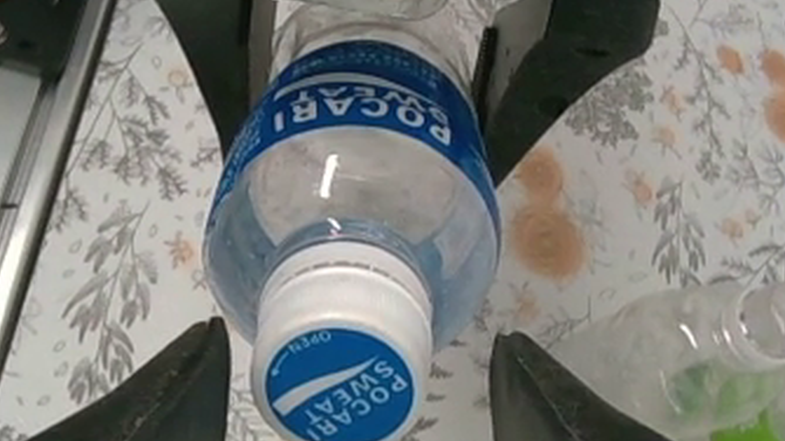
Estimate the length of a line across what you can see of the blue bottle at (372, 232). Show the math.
Real size ≈ 5.9 cm
Opposite edges: (207, 226), (500, 237)
Size in the image = √((500 − 207)² + (237 − 226)²) = 293 px
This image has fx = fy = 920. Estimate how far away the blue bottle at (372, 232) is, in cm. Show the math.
Depth = focal length × real size / size in the image = 920 × 5.9 / 293 = 18.5 cm
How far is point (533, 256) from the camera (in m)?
0.50
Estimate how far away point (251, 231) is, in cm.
17.7
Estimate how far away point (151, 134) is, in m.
0.46
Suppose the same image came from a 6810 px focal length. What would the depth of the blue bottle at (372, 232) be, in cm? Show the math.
Depth = focal length × real size / size in the image = 6810 × 5.9 / 293 = 137.1 cm
